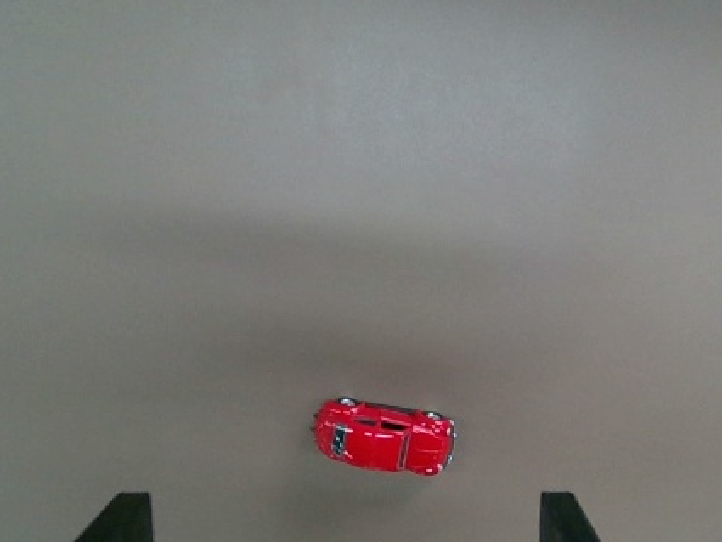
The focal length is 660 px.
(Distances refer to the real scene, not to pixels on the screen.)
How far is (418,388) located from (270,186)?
0.190m

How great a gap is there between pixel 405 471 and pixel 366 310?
0.135 m

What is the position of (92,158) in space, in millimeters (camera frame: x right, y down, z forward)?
(-194, -81, 481)

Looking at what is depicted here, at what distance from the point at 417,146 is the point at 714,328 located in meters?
0.268

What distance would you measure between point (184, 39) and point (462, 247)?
0.814ft

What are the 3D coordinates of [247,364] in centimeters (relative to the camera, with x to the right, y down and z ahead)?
(-8.7, 7.1, 51.0)

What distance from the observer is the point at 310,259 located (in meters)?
0.492

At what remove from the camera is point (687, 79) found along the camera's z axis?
18.02 inches

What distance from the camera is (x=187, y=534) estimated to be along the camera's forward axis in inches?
21.17

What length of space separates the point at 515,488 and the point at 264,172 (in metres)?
0.316

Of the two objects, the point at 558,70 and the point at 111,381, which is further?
the point at 111,381

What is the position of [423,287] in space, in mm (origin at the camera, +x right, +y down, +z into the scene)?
(48, 13, 495)

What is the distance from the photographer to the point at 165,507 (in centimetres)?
53.3

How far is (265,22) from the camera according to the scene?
46.1 centimetres

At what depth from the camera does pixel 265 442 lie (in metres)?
0.522

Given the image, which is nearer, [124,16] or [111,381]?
[124,16]

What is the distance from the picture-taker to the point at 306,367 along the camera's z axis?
1.671 ft

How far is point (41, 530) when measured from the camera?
1.768 ft

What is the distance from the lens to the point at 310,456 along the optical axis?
1.715 ft

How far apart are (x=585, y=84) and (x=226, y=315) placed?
1.027 feet
